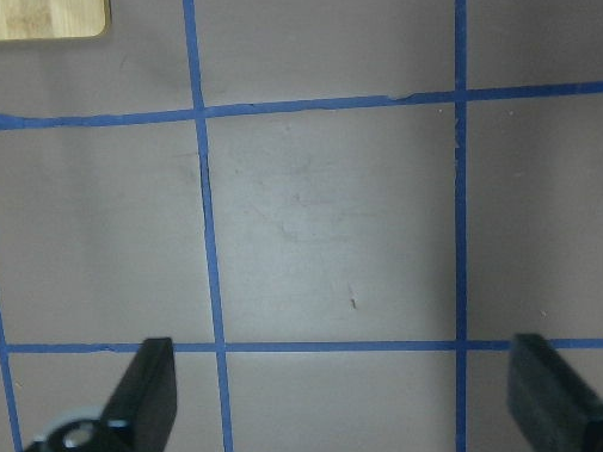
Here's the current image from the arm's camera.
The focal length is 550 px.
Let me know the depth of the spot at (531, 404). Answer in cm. 12.8cm
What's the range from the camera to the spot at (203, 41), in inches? 19.7in
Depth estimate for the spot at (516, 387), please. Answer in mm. 137mm
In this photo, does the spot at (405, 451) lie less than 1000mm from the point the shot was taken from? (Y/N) Y
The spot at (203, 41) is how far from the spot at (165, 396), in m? 0.427m
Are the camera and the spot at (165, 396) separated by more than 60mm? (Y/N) Y
